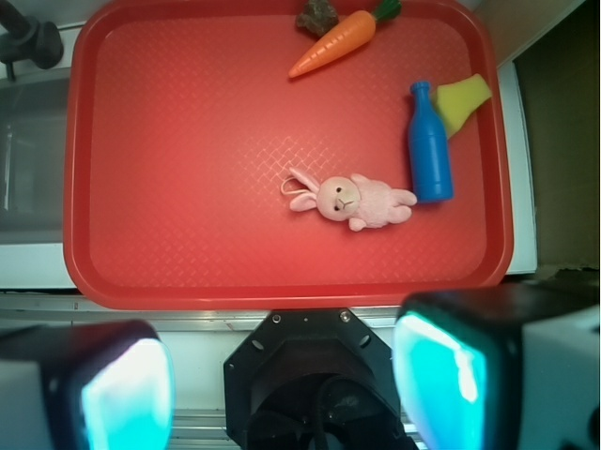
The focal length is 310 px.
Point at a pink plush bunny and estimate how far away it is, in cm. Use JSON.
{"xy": [356, 200], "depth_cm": 25.6}
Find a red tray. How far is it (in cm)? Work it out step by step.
Pixel: (187, 187)
Edges: (66, 155), (506, 155)
Span in the image = 506 - 66 = 440 px
Actual span ≈ 40.8 cm
Distance = focal length * actual span / span in the image = 310 * 40.8 / 440 = 28.7 cm
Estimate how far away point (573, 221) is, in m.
0.258
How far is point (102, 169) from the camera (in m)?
0.286
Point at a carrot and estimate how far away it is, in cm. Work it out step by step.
Pixel: (338, 39)
Edges: (336, 25), (352, 51)
Span in the image = sqrt((352 - 336)^2 + (51 - 25)^2) = 31 px
Actual span ≈ 2.7 cm
Distance = focal length * actual span / span in the image = 310 * 2.7 / 31 = 27.0 cm
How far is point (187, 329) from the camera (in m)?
0.281
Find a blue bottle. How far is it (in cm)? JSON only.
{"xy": [427, 149], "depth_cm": 26.5}
